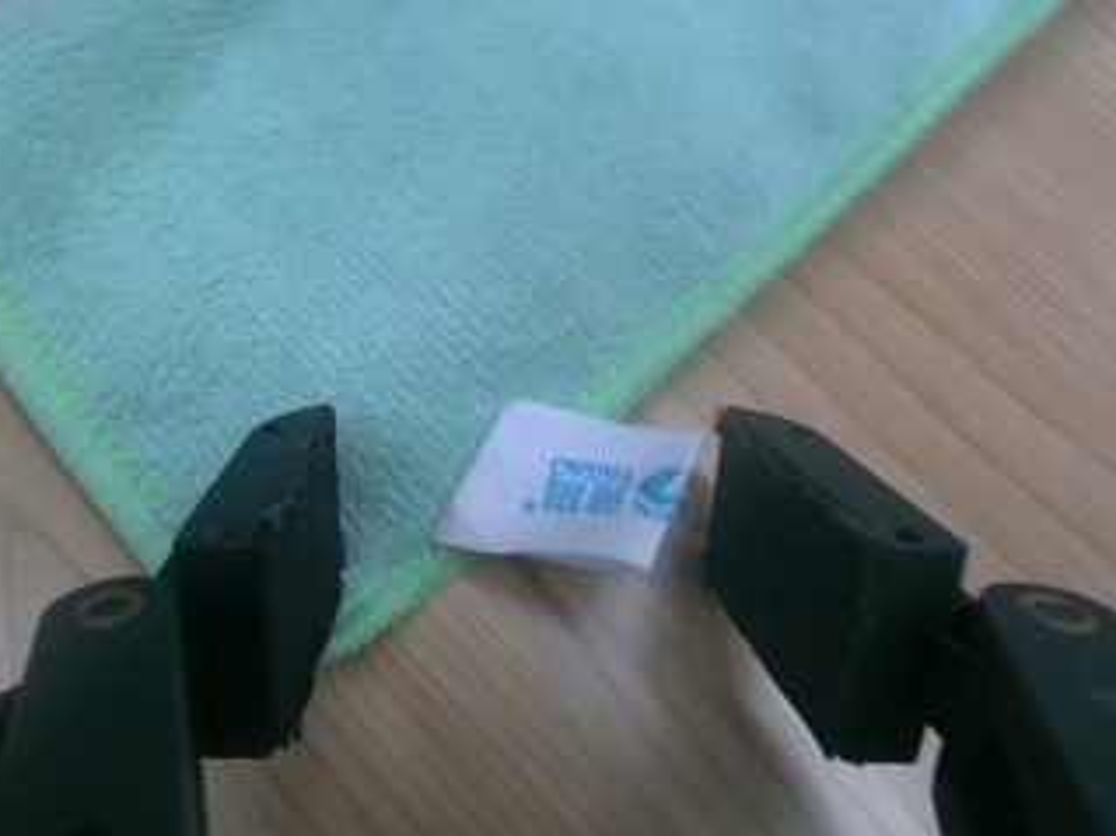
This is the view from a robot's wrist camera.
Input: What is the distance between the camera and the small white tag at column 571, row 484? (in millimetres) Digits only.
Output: 92
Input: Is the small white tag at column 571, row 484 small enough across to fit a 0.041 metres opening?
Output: Yes.
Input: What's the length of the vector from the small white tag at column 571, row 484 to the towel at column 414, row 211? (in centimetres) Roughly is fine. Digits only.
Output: 5
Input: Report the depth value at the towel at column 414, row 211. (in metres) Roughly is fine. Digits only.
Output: 0.11
